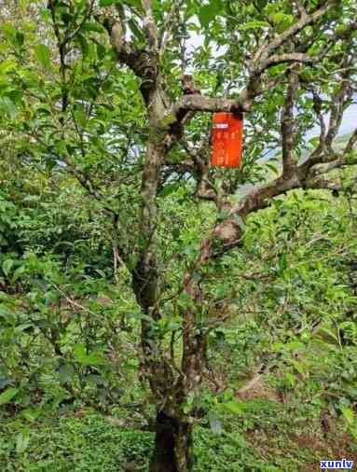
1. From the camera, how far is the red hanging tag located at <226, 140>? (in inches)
73.4 inches
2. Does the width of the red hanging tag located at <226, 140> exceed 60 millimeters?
yes
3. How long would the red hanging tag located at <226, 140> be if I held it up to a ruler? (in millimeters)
148 millimeters
